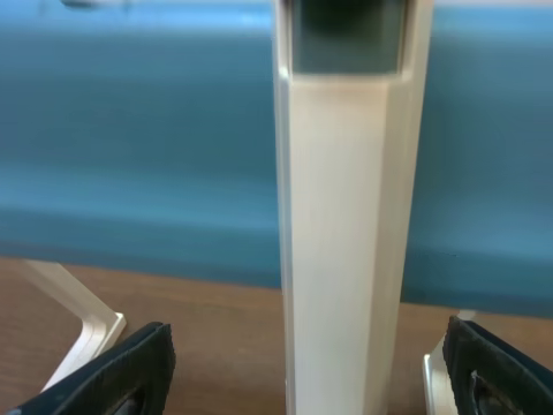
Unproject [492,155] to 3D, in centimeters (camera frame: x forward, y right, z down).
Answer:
(8.6, 5.1, -1.3)

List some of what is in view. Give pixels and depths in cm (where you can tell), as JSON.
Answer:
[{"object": "blue stand bar", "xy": [105, 137], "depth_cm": 10.9}, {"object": "white pipette", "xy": [346, 197]}]

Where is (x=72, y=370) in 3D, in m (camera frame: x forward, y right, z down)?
(0.311, -0.161, 0.129)

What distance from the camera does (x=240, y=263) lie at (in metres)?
0.11

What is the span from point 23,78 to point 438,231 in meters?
0.12

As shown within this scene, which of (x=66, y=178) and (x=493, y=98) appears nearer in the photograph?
(x=493, y=98)

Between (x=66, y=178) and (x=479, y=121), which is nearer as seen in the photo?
(x=479, y=121)

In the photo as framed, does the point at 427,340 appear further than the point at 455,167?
Yes

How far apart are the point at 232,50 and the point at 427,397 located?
28.6 centimetres

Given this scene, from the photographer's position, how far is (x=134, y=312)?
1.225 feet

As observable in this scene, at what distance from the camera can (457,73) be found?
80mm

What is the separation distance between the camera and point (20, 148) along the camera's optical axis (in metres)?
0.12

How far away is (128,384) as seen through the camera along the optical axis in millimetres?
79

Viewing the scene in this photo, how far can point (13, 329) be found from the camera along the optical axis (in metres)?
0.37

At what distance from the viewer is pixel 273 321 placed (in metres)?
0.35

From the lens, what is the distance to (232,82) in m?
0.09

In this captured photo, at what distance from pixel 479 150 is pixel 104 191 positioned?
0.340ft

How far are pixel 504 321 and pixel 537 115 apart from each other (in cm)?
31.6
